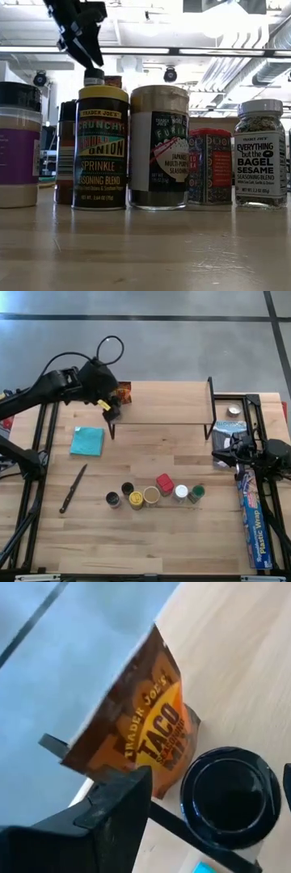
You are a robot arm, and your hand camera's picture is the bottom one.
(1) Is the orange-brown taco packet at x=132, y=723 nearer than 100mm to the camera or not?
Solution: No
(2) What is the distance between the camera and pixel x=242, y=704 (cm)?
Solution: 22.2cm
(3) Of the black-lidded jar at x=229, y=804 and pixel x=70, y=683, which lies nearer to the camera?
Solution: The black-lidded jar at x=229, y=804
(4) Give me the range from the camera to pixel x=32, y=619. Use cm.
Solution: 182.9cm
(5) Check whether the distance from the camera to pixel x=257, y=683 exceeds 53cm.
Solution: No
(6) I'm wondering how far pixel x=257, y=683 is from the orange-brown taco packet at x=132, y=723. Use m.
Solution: 0.142m
